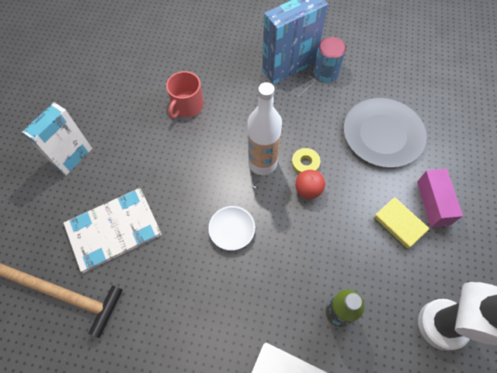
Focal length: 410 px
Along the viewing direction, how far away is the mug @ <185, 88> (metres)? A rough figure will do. 1.16
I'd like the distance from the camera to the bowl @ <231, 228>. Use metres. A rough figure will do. 0.99
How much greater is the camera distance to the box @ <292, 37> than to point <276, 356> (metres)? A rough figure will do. 0.20
